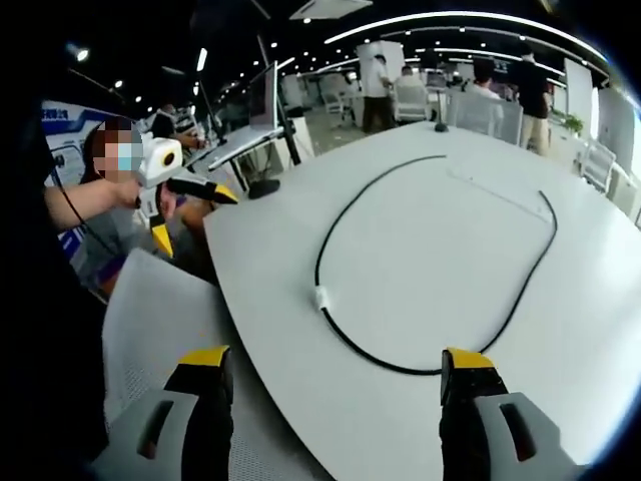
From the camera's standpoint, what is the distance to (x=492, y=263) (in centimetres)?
25.4

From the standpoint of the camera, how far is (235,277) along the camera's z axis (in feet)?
1.16

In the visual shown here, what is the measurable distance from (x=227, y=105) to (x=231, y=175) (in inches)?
141.65

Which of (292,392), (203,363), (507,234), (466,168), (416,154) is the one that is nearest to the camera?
(203,363)

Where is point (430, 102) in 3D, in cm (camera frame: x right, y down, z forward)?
(163.3, -234.8, 252.8)

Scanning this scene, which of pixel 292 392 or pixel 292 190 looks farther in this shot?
pixel 292 190

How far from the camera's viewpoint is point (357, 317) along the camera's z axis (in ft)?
0.83

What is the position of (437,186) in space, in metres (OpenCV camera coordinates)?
(0.250, -0.142, 0.430)

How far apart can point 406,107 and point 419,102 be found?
0.21 metres

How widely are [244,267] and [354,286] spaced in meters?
0.20

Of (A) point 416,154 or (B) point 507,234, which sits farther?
(A) point 416,154

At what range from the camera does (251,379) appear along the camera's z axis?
230 millimetres

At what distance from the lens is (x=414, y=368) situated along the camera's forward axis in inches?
7.45

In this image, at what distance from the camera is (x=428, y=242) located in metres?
0.32

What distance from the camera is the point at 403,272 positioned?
28.7 cm

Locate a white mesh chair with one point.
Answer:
(191, 342)

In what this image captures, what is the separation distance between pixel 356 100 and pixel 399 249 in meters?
4.05

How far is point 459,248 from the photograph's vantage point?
292mm
